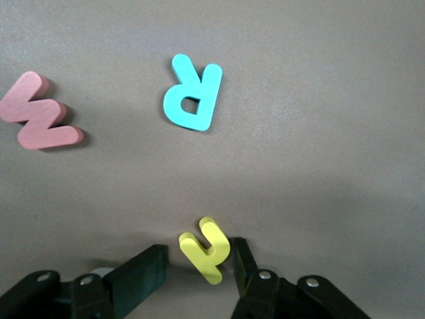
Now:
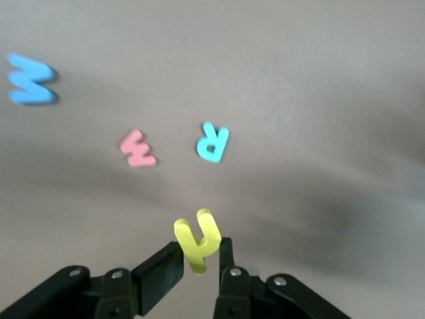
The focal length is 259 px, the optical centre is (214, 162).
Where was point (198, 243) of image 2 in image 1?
moved
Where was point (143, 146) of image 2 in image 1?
[51, 107]
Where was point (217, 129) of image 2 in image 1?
[200, 68]
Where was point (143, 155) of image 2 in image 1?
[53, 127]
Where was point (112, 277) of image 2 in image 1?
on the gripper
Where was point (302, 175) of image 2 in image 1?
[356, 146]
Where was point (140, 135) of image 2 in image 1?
[41, 84]
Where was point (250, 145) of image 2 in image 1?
[264, 96]
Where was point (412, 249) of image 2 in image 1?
out of view
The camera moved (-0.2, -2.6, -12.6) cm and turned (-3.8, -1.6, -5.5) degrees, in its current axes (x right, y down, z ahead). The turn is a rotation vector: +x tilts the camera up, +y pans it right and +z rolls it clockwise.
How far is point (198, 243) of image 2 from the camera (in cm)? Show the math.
Match in image 1: it moved, so can't triangulate
Estimated depth ≈ 15.1 cm
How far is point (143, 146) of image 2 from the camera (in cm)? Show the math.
Match in image 1: (51, 107)
Lens distortion: small
Corrected for the turn = (51, 107) rotated by (3.8, 1.6, 5.5) degrees = (65, 75)
Parallax in x = 65 - 143 = -78 px
Pixels from centre = 65 - 214 = -149 px
Depth = (focal length * move right - pixels from centre * move ahead) / parallax = (259 * (-0.2) - (-149) * (-12.6)) / (-78) = (-51.8 - 1877.4) / (-78) = -1929.2 / (-78) = 24.7 cm
